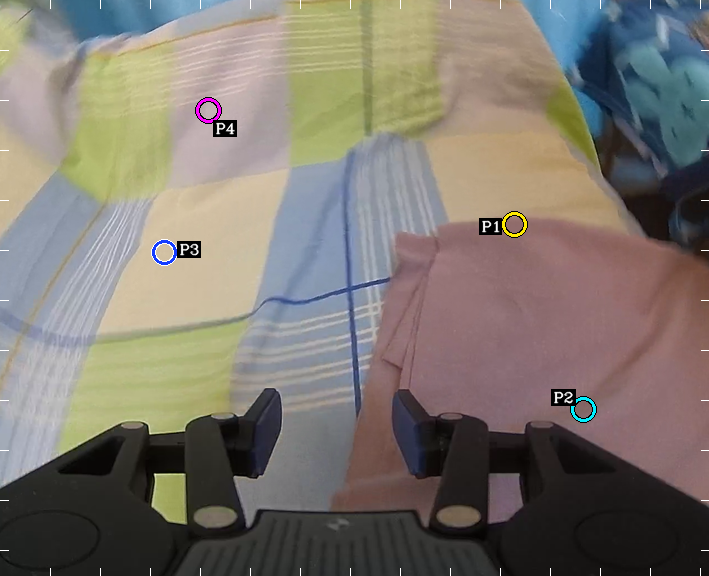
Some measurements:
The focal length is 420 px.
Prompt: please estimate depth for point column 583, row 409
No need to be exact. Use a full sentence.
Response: Along the camera's viewing axis, point column 583, row 409 is 178 millimeters out.

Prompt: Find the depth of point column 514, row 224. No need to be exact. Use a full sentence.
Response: Along the camera's viewing axis, point column 514, row 224 is 267 millimeters out.

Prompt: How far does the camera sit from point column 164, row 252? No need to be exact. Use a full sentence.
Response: From the viewpoint of this photo, point column 164, row 252 is 341 millimeters away.

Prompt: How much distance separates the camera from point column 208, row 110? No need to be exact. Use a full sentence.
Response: The camera depth at point column 208, row 110 is 371 millimeters.

